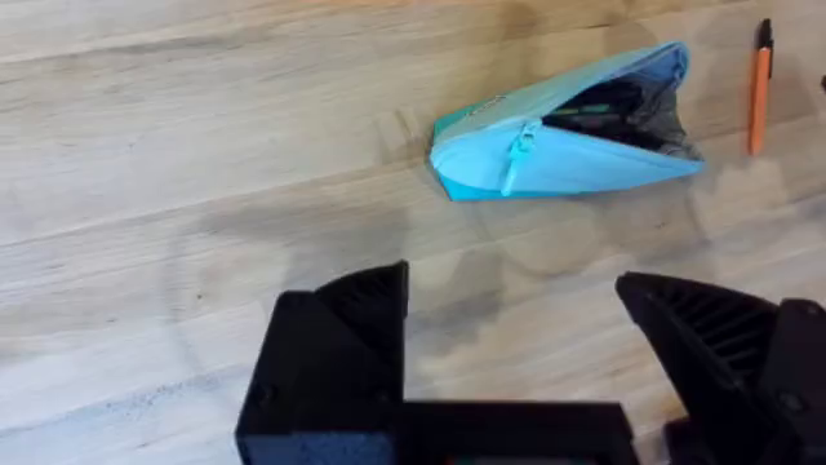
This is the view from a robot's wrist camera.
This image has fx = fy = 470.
Jaw opening for the light blue bag in cm?
10.2
Pick the nearer of the orange pen and the light blue bag.
light blue bag
